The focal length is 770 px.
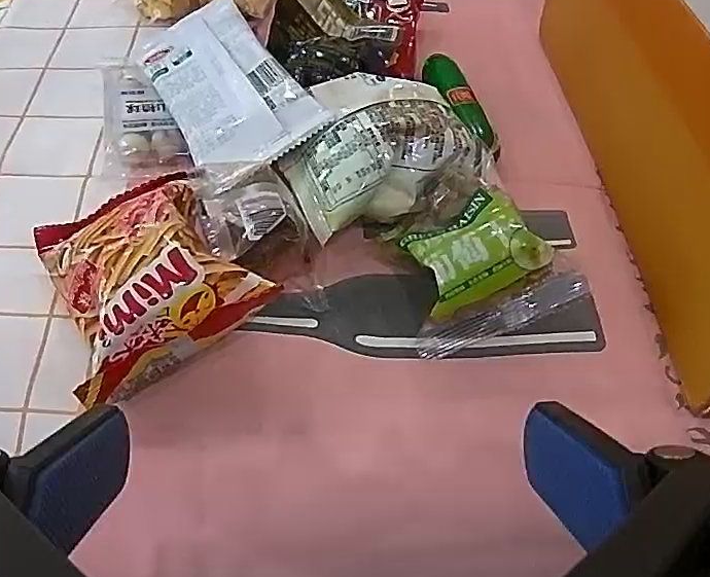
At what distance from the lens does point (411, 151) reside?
32.8 centimetres

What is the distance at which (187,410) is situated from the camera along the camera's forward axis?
0.287 m

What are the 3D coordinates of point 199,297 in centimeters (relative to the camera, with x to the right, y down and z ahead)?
(-5.7, 0.4, 27.6)

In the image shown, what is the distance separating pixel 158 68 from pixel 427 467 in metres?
0.247

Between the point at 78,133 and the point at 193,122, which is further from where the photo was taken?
the point at 78,133

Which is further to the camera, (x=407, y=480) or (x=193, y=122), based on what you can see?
(x=193, y=122)

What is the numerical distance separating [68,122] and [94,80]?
40mm

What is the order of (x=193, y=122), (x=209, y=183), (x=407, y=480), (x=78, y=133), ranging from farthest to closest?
1. (x=78, y=133)
2. (x=193, y=122)
3. (x=209, y=183)
4. (x=407, y=480)

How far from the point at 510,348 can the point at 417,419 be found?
0.053 metres

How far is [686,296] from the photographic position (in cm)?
30.5

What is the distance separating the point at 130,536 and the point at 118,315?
8.0 cm

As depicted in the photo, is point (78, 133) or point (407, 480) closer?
point (407, 480)

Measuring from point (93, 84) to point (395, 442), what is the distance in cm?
27.4

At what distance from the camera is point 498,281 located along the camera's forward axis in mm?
291

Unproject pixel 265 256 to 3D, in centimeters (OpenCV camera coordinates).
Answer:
(-3.5, -1.2, 30.2)

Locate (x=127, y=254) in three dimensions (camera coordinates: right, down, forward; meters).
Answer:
(-0.085, -0.012, 0.280)

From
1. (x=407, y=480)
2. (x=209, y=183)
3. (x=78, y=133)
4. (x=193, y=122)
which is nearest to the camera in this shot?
(x=407, y=480)

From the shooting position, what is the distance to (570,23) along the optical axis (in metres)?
0.417

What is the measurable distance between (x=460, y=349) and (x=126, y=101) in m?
0.210

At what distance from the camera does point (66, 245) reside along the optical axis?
303mm

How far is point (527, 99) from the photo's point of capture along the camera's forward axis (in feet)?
1.418

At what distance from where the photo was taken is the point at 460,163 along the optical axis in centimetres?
33.5

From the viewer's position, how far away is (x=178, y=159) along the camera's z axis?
37.2 centimetres
